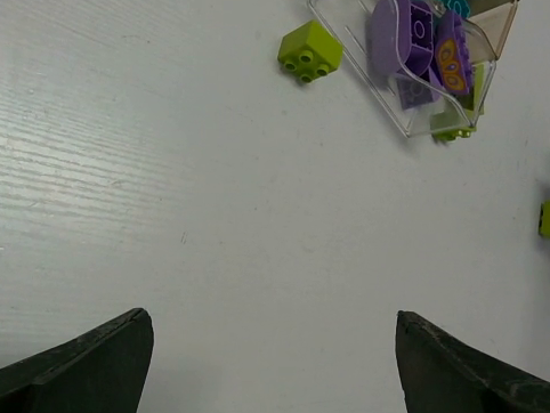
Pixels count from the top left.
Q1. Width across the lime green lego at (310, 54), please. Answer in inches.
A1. about 1.5 inches

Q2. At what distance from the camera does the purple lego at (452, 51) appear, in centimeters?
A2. about 36.5 centimeters

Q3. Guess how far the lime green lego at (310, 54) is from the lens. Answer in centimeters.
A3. about 30.0 centimeters

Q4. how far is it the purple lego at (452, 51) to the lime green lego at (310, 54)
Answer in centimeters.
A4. about 14.0 centimeters

